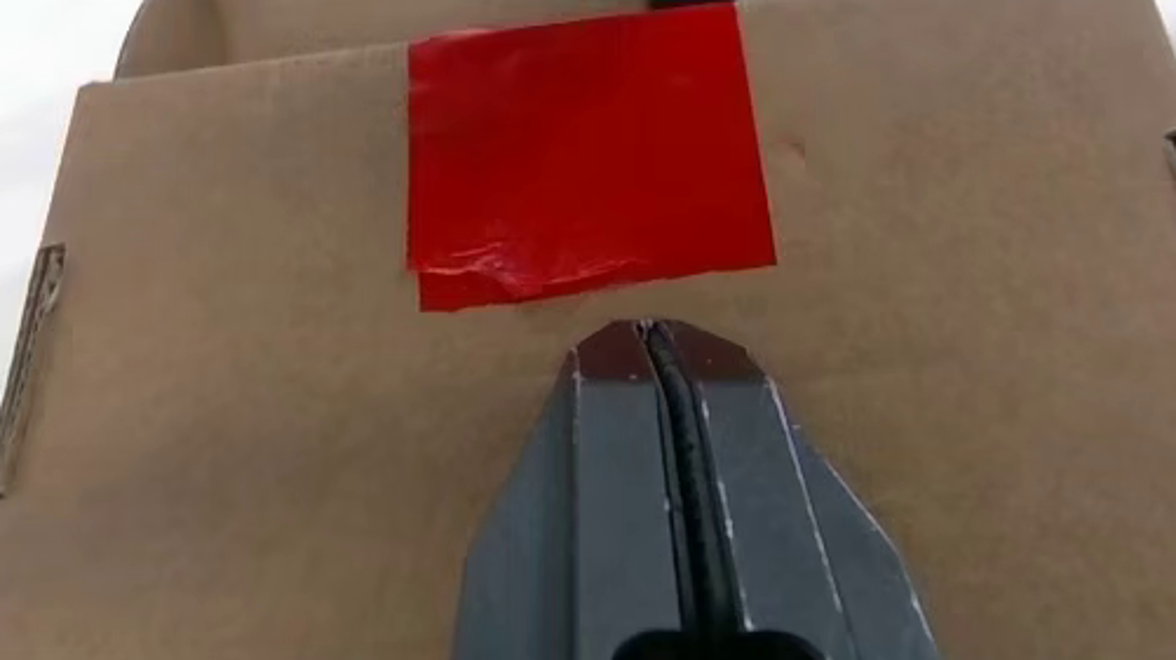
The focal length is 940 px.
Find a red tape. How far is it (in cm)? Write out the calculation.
Pixel: (583, 153)
Opposite edges: (410, 177), (755, 135)
Apparent size = sqrt((755 - 410)^2 + (177 - 135)^2) = 348 px
True size: about 4.4 cm
Depth = focal length * true size / apparent size = 940 * 4.4 / 348 = 11.9 cm
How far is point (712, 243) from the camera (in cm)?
11.1
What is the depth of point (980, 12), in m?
0.12
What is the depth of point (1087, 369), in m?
0.10
